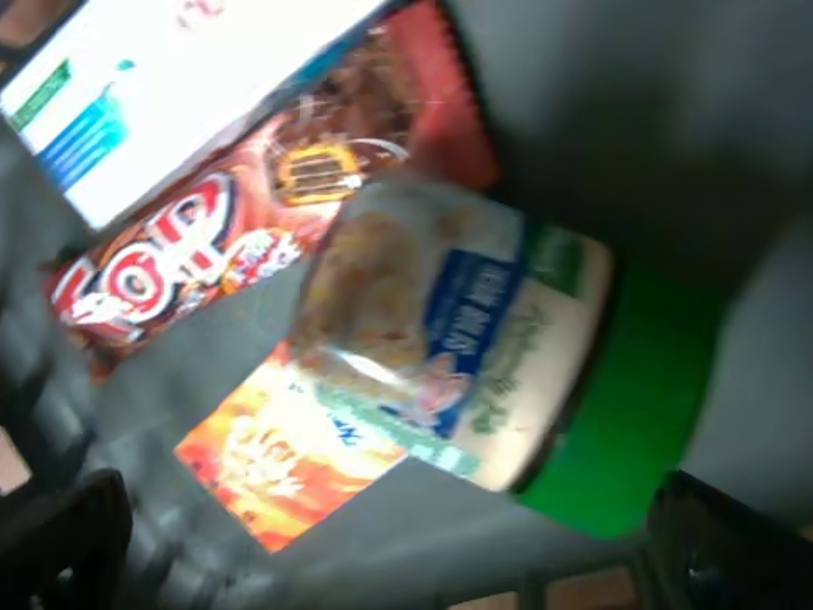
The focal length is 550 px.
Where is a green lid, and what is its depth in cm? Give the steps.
Position in the image: (654, 424)
Edge pixels: (575, 528), (688, 287)
Span in the image = sqrt((688 - 575)^2 + (528 - 287)^2) = 266 px
Real span: about 5.5 cm
Depth = focal length * real span / span in the image = 550 * 5.5 / 266 = 11.4 cm
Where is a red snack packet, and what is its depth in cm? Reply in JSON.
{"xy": [204, 229], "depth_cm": 17.4}
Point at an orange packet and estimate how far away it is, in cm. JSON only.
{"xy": [282, 453], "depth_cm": 17.5}
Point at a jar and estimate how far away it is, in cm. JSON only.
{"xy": [456, 341], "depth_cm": 10.5}
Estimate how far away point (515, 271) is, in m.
0.106
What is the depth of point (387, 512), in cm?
20.1
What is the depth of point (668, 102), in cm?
14.0
